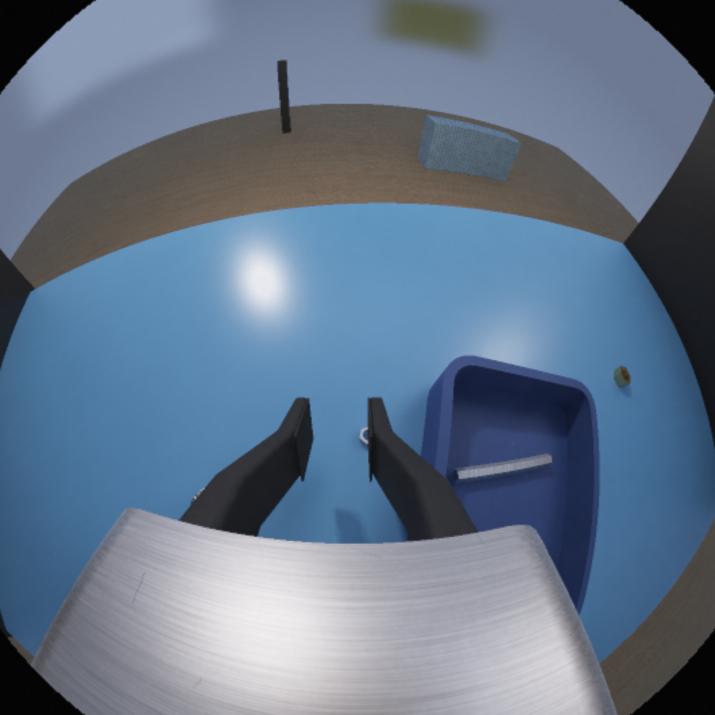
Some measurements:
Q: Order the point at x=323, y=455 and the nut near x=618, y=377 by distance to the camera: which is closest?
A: the point at x=323, y=455
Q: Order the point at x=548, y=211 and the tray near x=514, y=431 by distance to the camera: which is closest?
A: the tray near x=514, y=431
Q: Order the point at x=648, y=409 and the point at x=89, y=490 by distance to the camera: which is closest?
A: the point at x=89, y=490
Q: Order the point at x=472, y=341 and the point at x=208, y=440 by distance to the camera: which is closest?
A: the point at x=208, y=440
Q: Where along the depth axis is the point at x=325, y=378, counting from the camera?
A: ~18.3 cm
